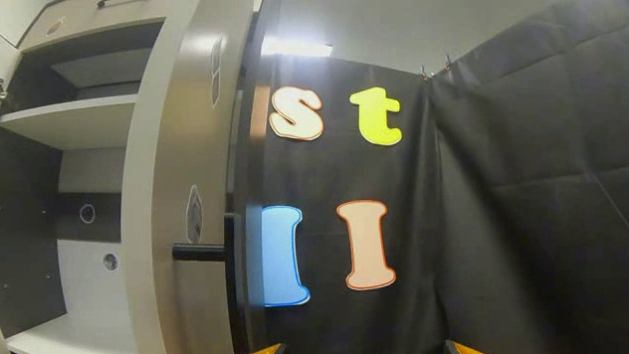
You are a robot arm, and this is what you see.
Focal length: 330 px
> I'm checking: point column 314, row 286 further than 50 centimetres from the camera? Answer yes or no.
yes
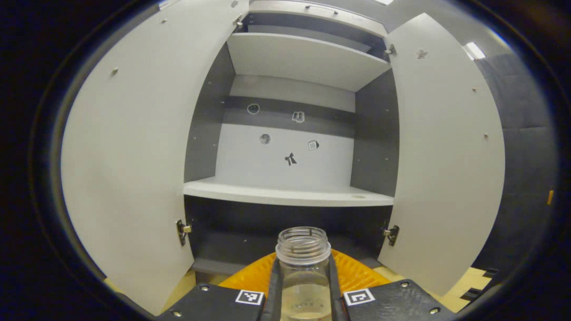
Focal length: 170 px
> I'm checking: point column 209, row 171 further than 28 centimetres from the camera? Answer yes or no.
yes
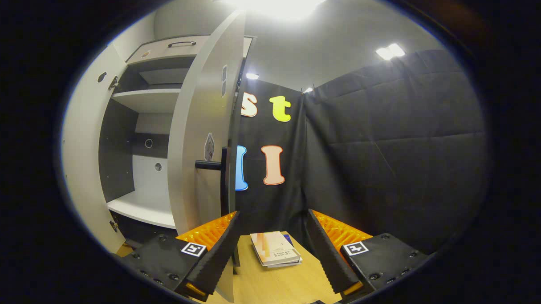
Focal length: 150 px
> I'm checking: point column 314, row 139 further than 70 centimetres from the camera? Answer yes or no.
yes
